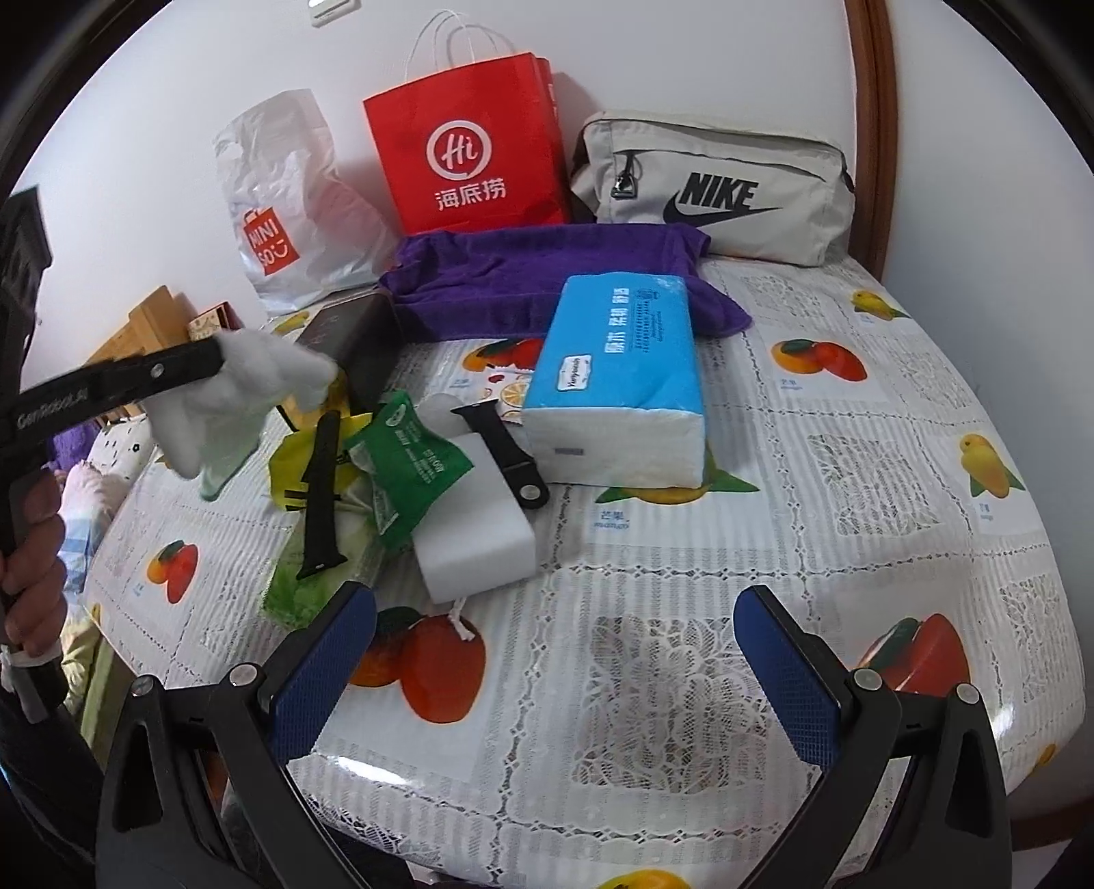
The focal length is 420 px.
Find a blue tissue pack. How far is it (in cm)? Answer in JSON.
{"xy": [613, 405], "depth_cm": 18.9}
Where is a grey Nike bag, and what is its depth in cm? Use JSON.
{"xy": [769, 195], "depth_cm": 36.7}
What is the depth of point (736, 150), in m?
0.359
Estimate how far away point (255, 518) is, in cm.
24.9
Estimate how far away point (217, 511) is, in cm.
26.3
